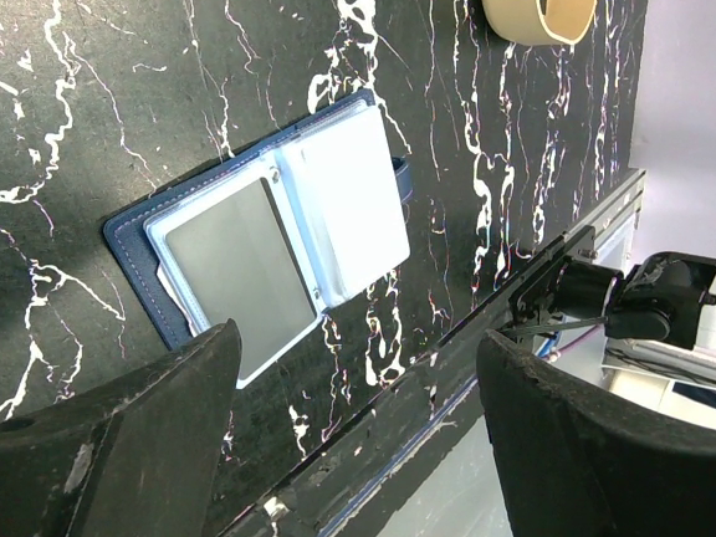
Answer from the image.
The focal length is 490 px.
Is the spot at (348, 52) or the spot at (609, 277) the nearer one? Answer: The spot at (348, 52).
Looking at this photo, would you say the spot at (261, 468) is nearer to the camera than the spot at (76, 124)? Reply YES or NO. Answer: NO.
How far is the spot at (609, 277) from the spot at (76, 124)? Answer: Around 48.1 cm.
What distance separates the spot at (219, 434) from the camera? Answer: Around 12.7 cm.
Which is nearer in depth, the spot at (59, 274) or the spot at (459, 362)? Answer: The spot at (59, 274).
Next, the distance between the spot at (219, 434) and the spot at (459, 362). Answer: Around 32.7 cm.
